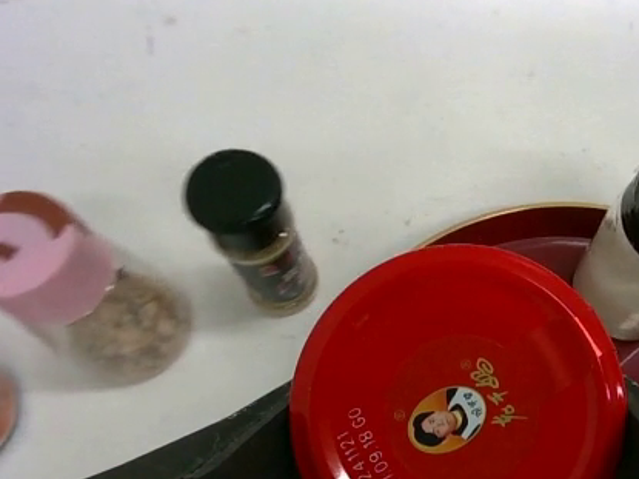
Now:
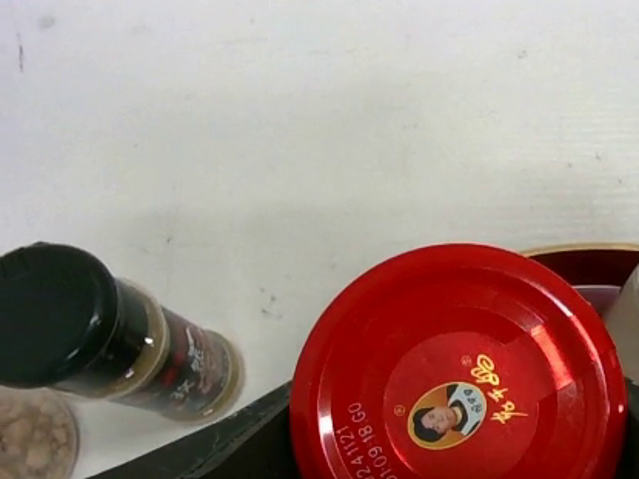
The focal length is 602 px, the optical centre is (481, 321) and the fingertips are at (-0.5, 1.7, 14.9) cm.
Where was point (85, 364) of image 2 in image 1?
[248, 230]
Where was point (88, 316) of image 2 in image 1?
[263, 198]
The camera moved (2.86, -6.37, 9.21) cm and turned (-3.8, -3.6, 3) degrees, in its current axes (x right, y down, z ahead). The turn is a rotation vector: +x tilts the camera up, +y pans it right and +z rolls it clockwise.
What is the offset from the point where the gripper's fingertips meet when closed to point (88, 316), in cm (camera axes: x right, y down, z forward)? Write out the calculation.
Match in image 1: (263, 198)
Lens distortion: small
Corrected for the turn = (263, 198) rotated by (3.8, 3.6, -3) degrees = (295, 169)
Disparity in x = 295 - 88 = 207 px
Pixels from centre = 295 - 481 = -186 px
Depth = (focal length * move right - pixels from centre * move ahead) / disparity = (602 * 2.86 - (-186) * 9.21) / 207 = (1721.72 - (-1713.06)) / 207 = 3434.78 / 207 = 16.6 cm
Right of the camera: about -11.0 cm
Down from the camera: about -0.1 cm
From the fingertips = (right, down, depth) - fingertips = (-11.0, -0.1, 16.6) - (-0.5, 1.7, 14.9) = (-10.5, -1.8, 1.7) cm
Would the fingertips close on that exact spot? no
